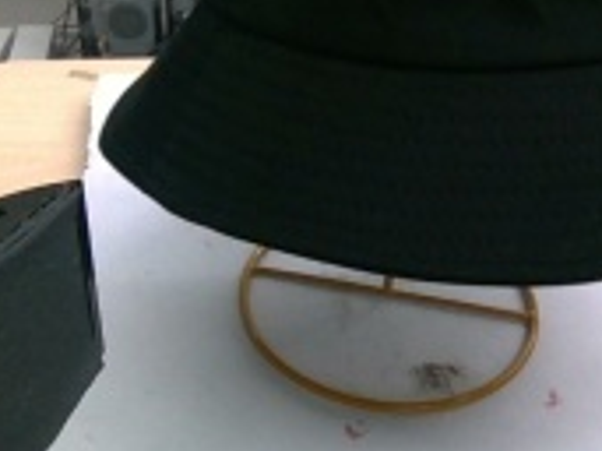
Where in the image do you see the brim, and how far from the camera (in centimetres)? It may not be in the frame, in which case answer 'not visible'. Answer: [413, 223], 22.9 centimetres
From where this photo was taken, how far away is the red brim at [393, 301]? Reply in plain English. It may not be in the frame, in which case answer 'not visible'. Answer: not visible
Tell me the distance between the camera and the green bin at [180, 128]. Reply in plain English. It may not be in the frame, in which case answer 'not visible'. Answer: not visible
